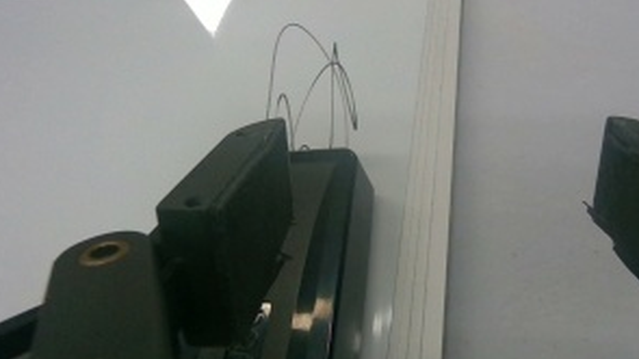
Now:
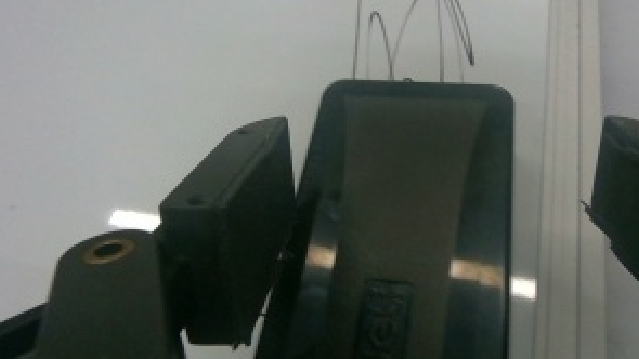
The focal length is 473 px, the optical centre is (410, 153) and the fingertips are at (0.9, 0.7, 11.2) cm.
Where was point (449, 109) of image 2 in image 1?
[310, 170]
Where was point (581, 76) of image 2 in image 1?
[438, 129]
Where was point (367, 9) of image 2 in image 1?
[276, 92]
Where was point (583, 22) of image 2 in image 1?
[444, 85]
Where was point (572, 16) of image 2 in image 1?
[436, 81]
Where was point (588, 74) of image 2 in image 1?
[443, 127]
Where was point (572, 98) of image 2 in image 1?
[432, 146]
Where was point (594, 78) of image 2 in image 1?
[449, 129]
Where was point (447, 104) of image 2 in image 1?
[309, 167]
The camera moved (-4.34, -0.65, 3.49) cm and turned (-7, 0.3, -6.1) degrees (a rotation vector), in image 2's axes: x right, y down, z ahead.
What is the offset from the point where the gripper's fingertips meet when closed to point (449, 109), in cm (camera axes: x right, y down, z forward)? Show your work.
In image 1: (310, 170)
Lens distortion: small
Corrected for the turn = (310, 170) rotated by (7, -0.3, 6.1) degrees = (309, 101)
Shift in x = 309 - 449 = -140 px
Pixels from centre = 309 - 410 = -101 px
Depth = (focal length × move right - pixels from centre × move ahead) / shift = (473 × (-4.34) - (-101) × 3.49) / (-140) = (-2052.82 - (-352.49)) / (-140) = -1700.33 / (-140) = 12.1 cm
Right of the camera = (x - centre x) × depth / focal length = (449 - 410) × 12.1 / 473 = 1.0 cm
Down from the camera = (y - centre y) × depth / focal length = (109 - 153) × 12.1 / 473 = -1.1 cm
From the fingertips = (right, down, depth) - fingertips = (1.0, -1.1, 12.1) - (0.9, 0.7, 11.2) = (0.1, -1.8, 0.9) cm
Between the fingers? maybe
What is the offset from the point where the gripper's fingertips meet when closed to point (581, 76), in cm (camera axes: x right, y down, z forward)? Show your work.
In image 1: (438, 129)
Lens distortion: small
Corrected for the turn = (438, 129) rotated by (7, -0.3, 6.1) degrees = (441, 74)
Shift in x = 441 - 581 = -140 px
Pixels from centre = 441 - 410 = 31 px
Depth = (focal length × move right - pixels from centre × move ahead) / shift = (473 × (-4.34) - 31 × 3.49) / (-140) = (-2052.82 - 108.19) / (-140) = -2161.01 / (-140) = 15.4 cm
Right of the camera = (x - centre x) × depth / focal length = (581 - 410) × 15.4 / 473 = 5.6 cm
Down from the camera = (y - centre y) × depth / focal length = (76 - 153) × 15.4 / 473 = -2.5 cm
From the fingertips = (right, down, depth) - fingertips = (5.6, -2.5, 15.4) - (0.9, 0.7, 11.2) = (4.7, -3.2, 4.2) cm
Between the fingers? no
